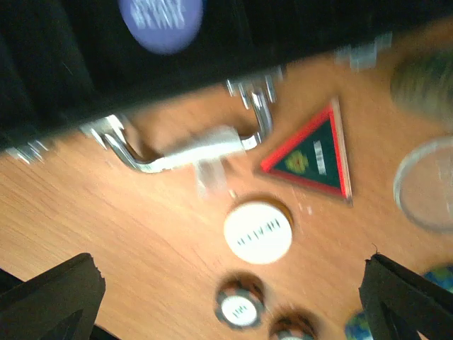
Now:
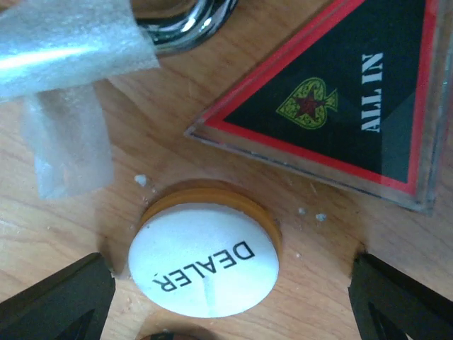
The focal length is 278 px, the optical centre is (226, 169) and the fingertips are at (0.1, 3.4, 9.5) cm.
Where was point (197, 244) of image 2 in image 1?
[255, 220]
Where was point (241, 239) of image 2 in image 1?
[274, 218]
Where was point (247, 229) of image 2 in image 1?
[276, 213]
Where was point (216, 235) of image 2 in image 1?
[263, 216]
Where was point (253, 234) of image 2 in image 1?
[279, 215]
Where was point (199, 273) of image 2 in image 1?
[255, 235]
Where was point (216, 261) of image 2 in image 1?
[263, 228]
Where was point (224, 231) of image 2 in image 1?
[266, 214]
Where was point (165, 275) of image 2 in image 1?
[240, 236]
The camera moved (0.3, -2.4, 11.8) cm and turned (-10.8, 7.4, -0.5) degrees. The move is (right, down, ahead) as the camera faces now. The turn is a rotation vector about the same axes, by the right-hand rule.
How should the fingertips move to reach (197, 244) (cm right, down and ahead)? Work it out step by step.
Match in image 1: (255, 220)
Lens distortion: small
Corrected for the turn = (255, 220) rotated by (10.8, -7.4, 0.5) degrees = (218, 167)
Disparity in y = 167 − 244 = -77 px
Pixels from centre = 167 − 169 = -2 px
Depth = (focal length × move down − pixels from centre × move ahead) / disparity = (278 × (-2.4) − (-2) × 11.8) / (-77) = (-667.2 − (-23.6)) / (-77) = -643.6 / (-77) = 8.4 cm
Right of the camera = (x − centre x) × depth / focal length = (197 − 226) × 8.4 / 278 = -0.9 cm
Down from the camera = (y − centre y) × depth / focal length = (244 − 169) × 8.4 / 278 = 2.3 cm
From the fingertips = (right, down, depth) − fingertips = (-0.9, 2.3, 8.4) − (0.1, 3.4, 9.5) = (-1.0, -1.1, -1.1) cm
Between the fingers? maybe
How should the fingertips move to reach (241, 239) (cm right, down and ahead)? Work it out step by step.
Match in image 1: (274, 218)
Lens distortion: small
Corrected for the turn = (274, 218) rotated by (10.8, -7.4, 0.5) degrees = (237, 165)
Disparity in y = 165 − 239 = -74 px
Pixels from centre = 165 − 169 = -4 px
Depth = (focal length × move down − pixels from centre × move ahead) / disparity = (278 × (-2.4) − (-4) × 11.8) / (-74) = (-667.2 − (-47.2)) / (-74) = -620 / (-74) = 8.4 cm
Right of the camera = (x − centre x) × depth / focal length = (241 − 226) × 8.4 / 278 = 0.5 cm
Down from the camera = (y − centre y) × depth / focal length = (239 − 169) × 8.4 / 278 = 2.1 cm
From the fingertips = (right, down, depth) − fingertips = (0.5, 2.1, 8.4) − (0.1, 3.4, 9.5) = (0.4, -1.3, -1.1) cm
Between the fingers? maybe
